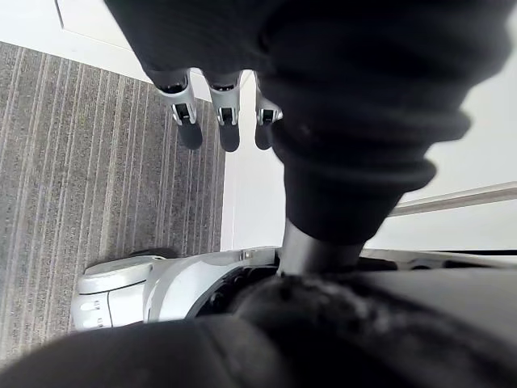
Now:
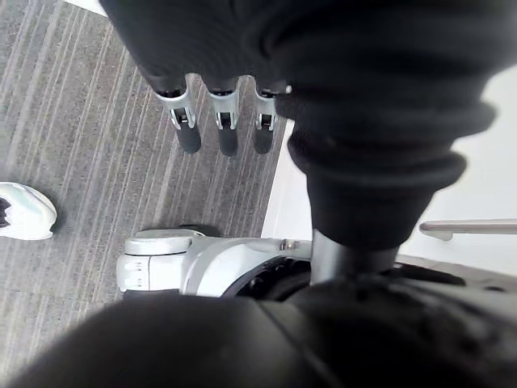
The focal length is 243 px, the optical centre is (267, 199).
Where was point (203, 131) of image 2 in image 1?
[143, 150]
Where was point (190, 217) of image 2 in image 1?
[140, 242]
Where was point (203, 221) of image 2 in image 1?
[156, 244]
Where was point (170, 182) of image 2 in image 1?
[113, 209]
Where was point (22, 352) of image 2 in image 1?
out of view
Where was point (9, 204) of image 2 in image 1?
out of view
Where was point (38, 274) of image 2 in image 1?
out of view
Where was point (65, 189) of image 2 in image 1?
out of view
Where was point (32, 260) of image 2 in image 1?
out of view
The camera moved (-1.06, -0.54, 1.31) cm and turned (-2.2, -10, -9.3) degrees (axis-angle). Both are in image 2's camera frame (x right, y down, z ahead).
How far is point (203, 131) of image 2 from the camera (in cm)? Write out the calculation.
In image 1: (143, 150)
Lens distortion: small
Corrected for the turn = (143, 150) rotated by (2.2, 10, 9.3) degrees = (201, 129)
Shift in x = 201 - 203 = -2 px, too small to triangulate
Estimated depth ~ 55.1 cm
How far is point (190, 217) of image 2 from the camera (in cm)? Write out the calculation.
In image 1: (140, 242)
Lens distortion: small
Corrected for the turn = (140, 242) rotated by (2.2, 10, 9.3) degrees = (186, 214)
Shift in x = 186 - 190 = -4 px, too small to triangulate
Estimated depth ~ 53.8 cm
